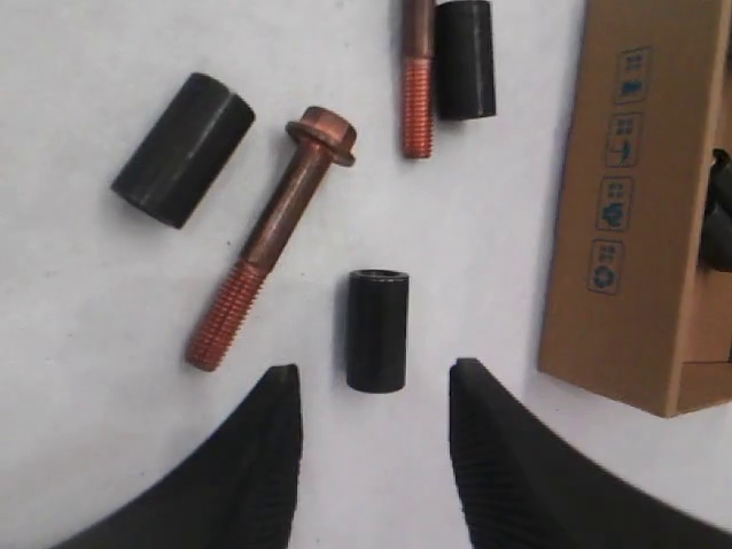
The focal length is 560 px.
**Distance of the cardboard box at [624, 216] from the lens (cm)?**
18.9cm

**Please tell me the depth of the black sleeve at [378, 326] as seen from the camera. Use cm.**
16.2cm

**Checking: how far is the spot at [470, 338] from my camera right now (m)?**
0.199m

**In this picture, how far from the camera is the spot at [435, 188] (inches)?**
7.2in

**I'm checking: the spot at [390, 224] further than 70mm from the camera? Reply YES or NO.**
YES

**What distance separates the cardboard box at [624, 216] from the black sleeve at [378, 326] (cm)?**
9.4cm

